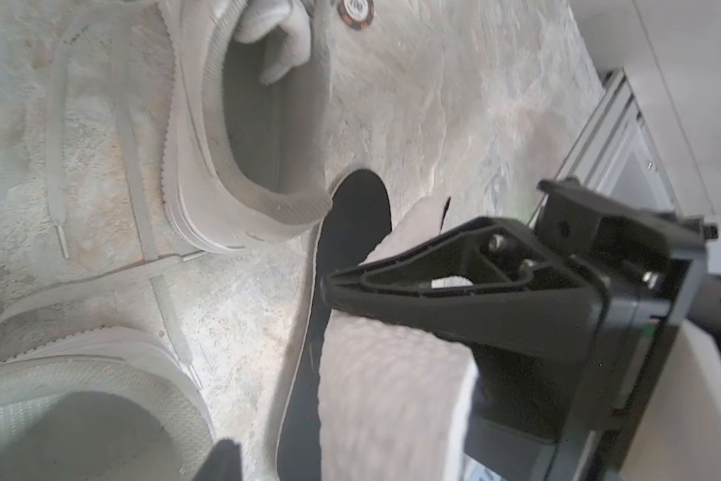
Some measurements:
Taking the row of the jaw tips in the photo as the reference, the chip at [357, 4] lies above it.
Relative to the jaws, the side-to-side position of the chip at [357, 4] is 37 mm to the right.
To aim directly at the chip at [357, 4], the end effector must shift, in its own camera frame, up.
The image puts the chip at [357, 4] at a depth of 380 mm.
